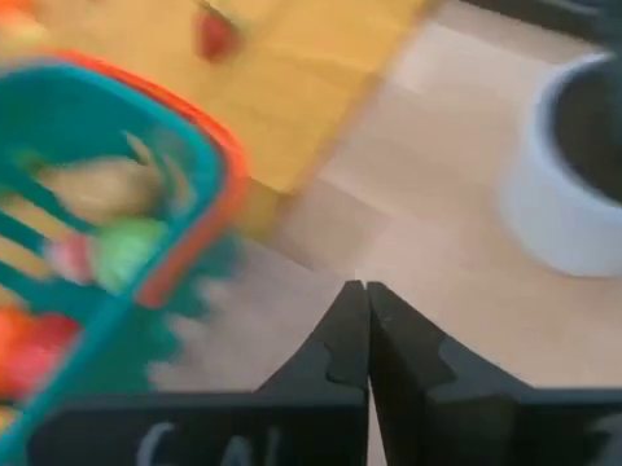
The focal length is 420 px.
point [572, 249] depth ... 8.5 in
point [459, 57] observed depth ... 11.5 in
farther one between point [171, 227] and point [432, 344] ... point [171, 227]
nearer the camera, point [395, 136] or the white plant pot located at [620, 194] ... the white plant pot located at [620, 194]
